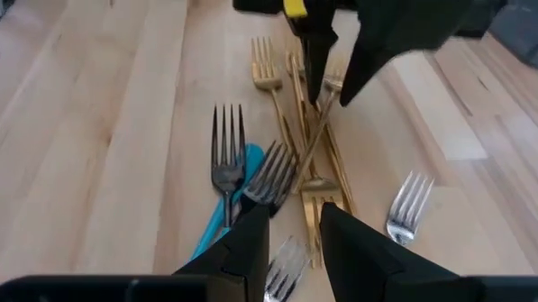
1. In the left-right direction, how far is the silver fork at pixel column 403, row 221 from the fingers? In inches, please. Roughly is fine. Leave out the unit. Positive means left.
-3
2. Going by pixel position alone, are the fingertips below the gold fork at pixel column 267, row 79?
Yes
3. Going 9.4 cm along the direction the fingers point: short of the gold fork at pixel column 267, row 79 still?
Yes
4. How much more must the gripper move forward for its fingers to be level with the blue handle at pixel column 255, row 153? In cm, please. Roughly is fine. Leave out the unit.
12
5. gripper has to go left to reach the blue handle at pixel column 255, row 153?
Yes
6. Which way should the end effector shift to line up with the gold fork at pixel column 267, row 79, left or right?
left
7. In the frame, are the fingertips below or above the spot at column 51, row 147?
Below
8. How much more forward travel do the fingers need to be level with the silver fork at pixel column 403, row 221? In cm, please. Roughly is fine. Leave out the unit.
9
